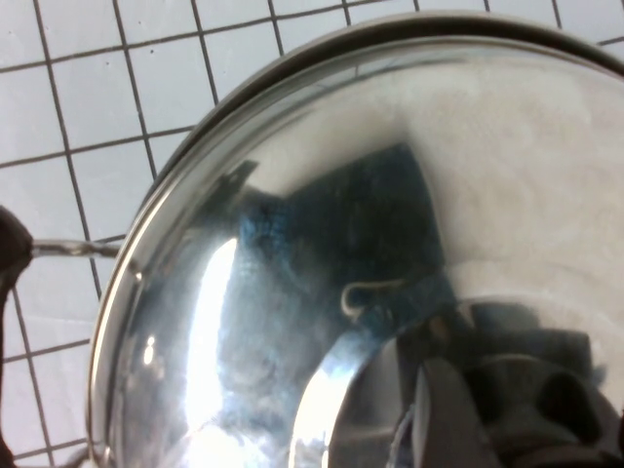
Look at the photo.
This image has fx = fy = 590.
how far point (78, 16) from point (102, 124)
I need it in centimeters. Approx. 6.3 centimeters
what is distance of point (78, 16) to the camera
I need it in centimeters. Approx. 33.2 centimeters
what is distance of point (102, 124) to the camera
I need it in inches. Approx. 12.9 inches
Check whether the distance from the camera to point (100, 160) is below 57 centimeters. Yes
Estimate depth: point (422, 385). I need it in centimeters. Approx. 10.4 centimeters
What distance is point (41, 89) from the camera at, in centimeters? Approx. 32.6 centimeters
